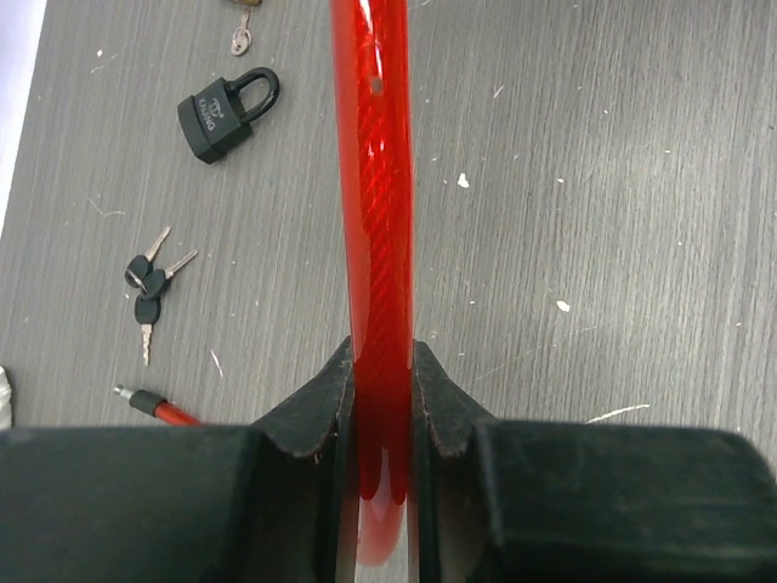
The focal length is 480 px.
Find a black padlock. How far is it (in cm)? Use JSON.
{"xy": [214, 118], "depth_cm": 38.3}
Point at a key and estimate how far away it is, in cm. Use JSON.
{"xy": [158, 279], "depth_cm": 41.1}
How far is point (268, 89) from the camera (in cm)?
38.3
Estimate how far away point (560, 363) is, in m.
0.289
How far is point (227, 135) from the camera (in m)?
0.382
